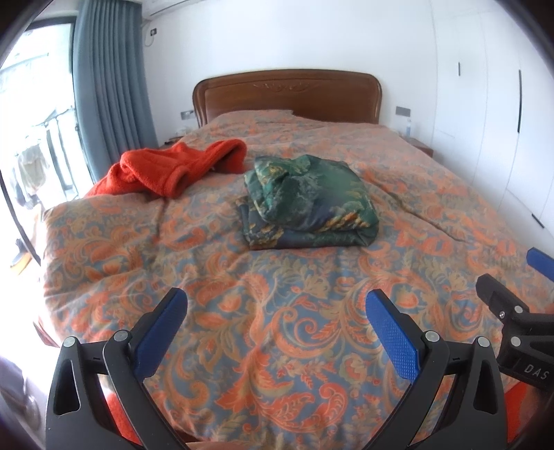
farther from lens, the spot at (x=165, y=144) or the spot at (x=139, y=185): The spot at (x=165, y=144)
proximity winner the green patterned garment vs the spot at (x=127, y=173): The green patterned garment
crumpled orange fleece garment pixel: (x=173, y=166)
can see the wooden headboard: YES
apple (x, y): Not visible
